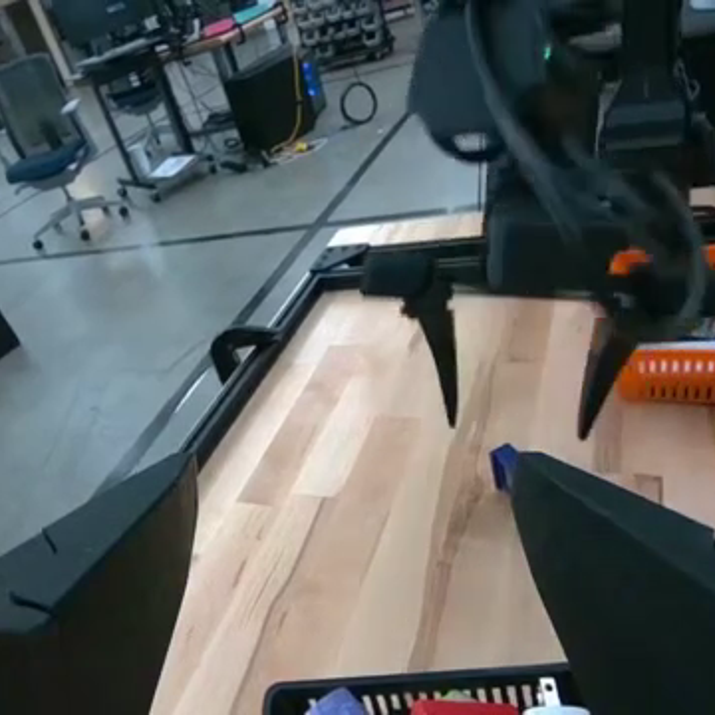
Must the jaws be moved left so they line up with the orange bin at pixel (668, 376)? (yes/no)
no
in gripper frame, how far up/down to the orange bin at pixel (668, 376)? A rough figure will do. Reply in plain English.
The gripper should go 0.11 metres down.
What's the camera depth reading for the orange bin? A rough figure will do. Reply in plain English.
It's about 0.46 metres away.
